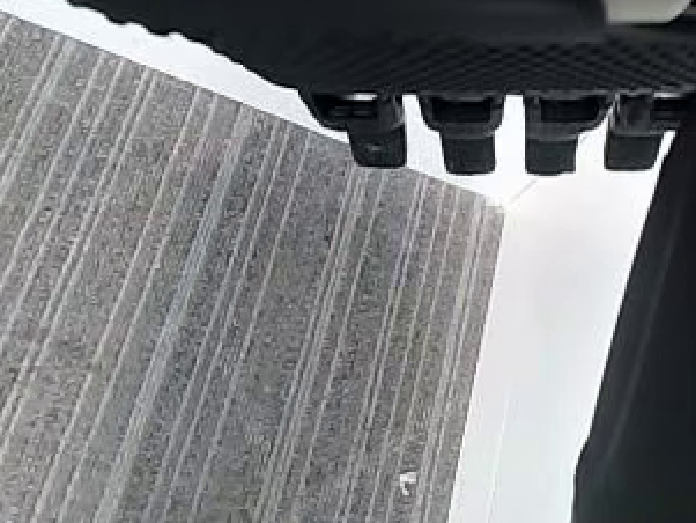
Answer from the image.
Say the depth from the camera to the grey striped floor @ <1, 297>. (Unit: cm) 63.4 cm
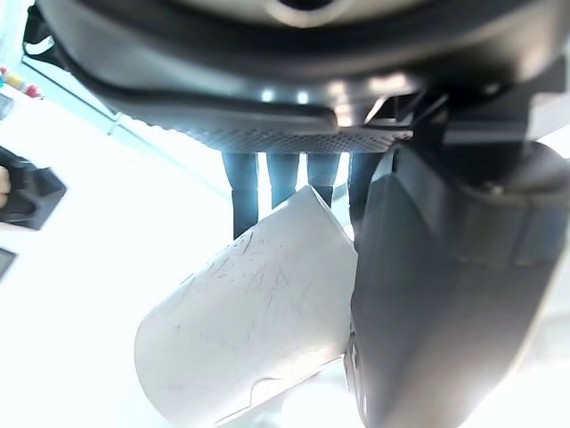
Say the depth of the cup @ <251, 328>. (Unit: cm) 8.9 cm
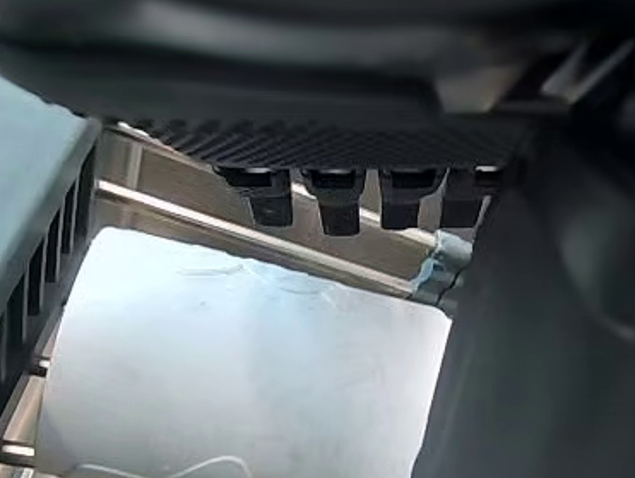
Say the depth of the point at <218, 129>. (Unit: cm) 6.5 cm
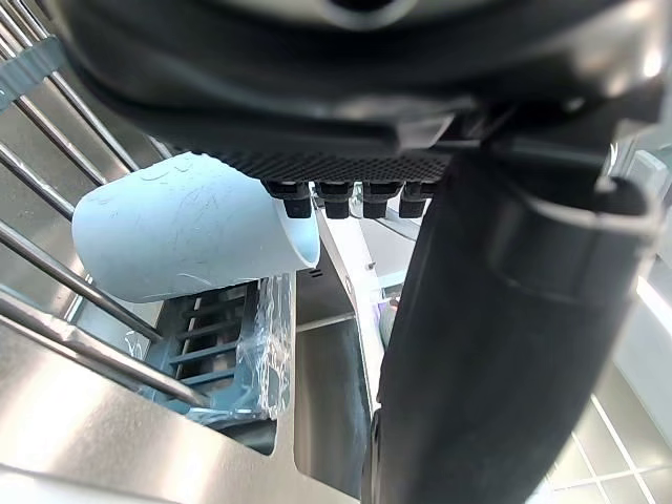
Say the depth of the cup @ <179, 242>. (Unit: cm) 14.9 cm
